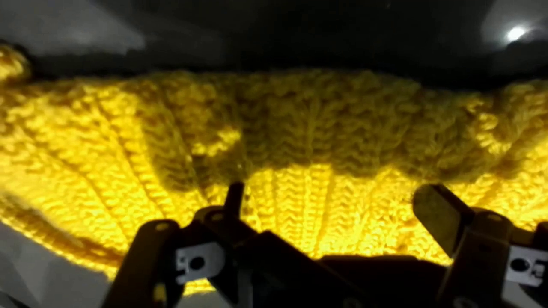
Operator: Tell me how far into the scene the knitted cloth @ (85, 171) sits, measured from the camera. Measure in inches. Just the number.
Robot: 5.0
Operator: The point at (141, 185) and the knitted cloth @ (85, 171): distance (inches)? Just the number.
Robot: 0.9
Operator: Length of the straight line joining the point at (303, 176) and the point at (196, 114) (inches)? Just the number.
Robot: 2.1
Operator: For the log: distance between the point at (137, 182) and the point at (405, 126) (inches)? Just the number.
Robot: 4.4
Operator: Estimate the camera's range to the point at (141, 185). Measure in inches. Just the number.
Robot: 5.4
